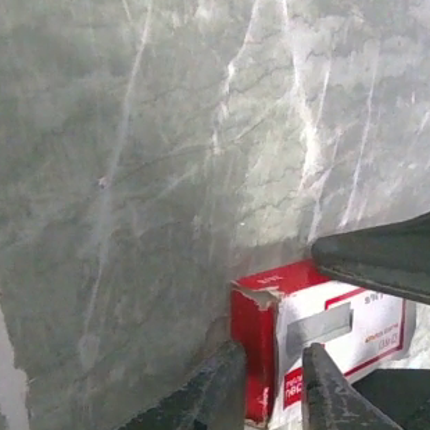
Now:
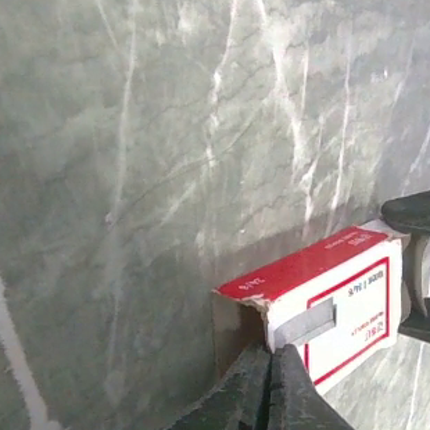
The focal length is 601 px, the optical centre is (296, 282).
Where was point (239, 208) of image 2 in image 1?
[241, 201]
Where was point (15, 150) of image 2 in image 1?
[16, 97]
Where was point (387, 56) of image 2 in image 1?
[416, 83]
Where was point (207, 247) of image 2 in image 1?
[203, 231]
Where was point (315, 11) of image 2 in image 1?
[342, 25]
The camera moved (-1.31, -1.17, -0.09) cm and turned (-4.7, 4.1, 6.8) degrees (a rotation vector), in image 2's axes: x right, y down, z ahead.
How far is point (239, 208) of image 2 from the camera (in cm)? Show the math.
In image 1: (241, 201)
Lens distortion: small
Corrected for the turn = (241, 201) rotated by (4.7, -4.1, -6.8) degrees = (184, 159)
Shift in x = 184 - 239 = -55 px
Pixels from centre = 184 - 296 = -112 px
Depth = (focal length * move right - pixels from centre * move ahead) / shift = (601 * (-1.31) - (-112) * (-0.09)) / (-55) = (-787.31 - 10.08) / (-55) = -797.39 / (-55) = 14.5 cm
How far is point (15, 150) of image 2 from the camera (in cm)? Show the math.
In image 1: (16, 97)
Lens distortion: small
Corrected for the turn = (16, 97) rotated by (4.7, -4.1, -6.8) degrees = (-72, 73)
Shift in x = -72 - 15 = -87 px
Pixels from centre = -72 - 296 = -368 px
Depth = (focal length * move right - pixels from centre * move ahead) / shift = (601 * (-1.31) - (-368) * (-0.09)) / (-87) = (-787.31 - 33.12) / (-87) = -820.43 / (-87) = 9.4 cm
